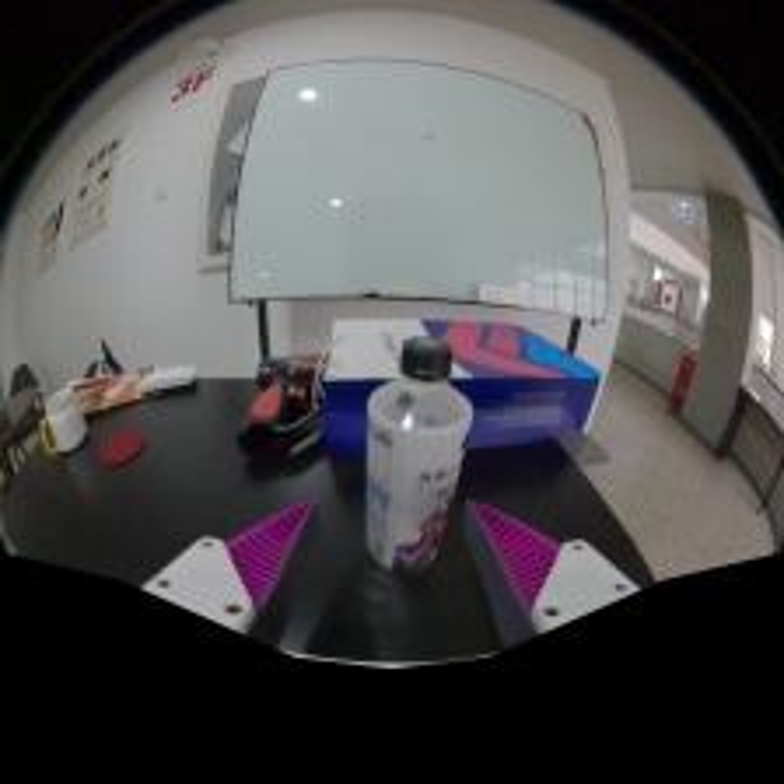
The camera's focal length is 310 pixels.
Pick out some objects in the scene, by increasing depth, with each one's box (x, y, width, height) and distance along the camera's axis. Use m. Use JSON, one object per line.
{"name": "white plastic object", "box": [144, 539, 112, 95], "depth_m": 0.070}
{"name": "white plastic object", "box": [532, 539, 108, 95], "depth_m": 0.071}
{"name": "plastic bottle", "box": [368, 336, 104, 234], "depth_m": 0.170}
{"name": "blue cardboard box", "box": [326, 318, 276, 137], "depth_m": 0.374}
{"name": "black and red device", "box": [238, 357, 84, 101], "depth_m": 0.375}
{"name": "white plastic object", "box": [140, 364, 56, 28], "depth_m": 0.487}
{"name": "whiteboard", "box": [231, 60, 378, 258], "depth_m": 0.676}

